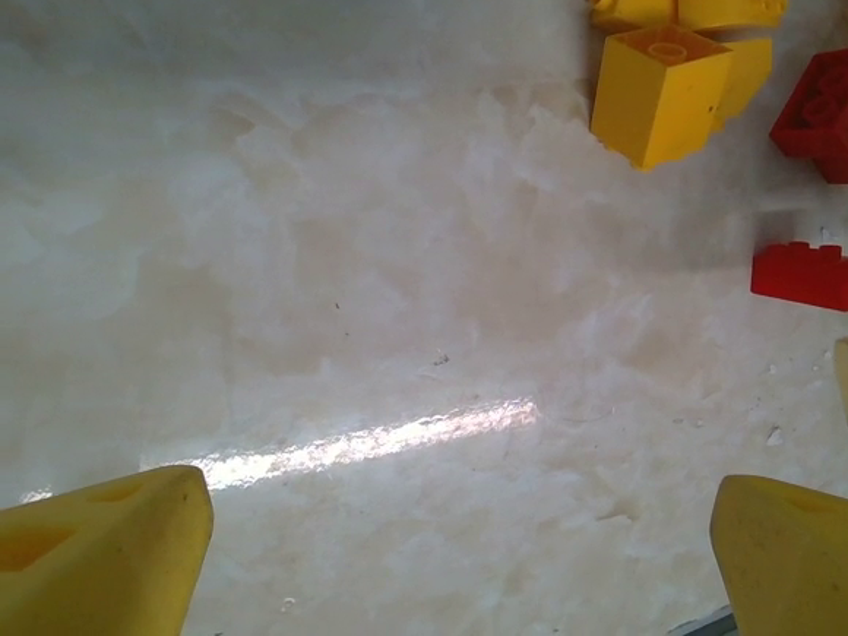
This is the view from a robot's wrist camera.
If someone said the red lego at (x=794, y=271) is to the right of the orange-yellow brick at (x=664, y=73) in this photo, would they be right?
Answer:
Yes.
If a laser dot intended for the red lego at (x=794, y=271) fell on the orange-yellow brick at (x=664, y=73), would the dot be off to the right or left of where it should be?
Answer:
Left.
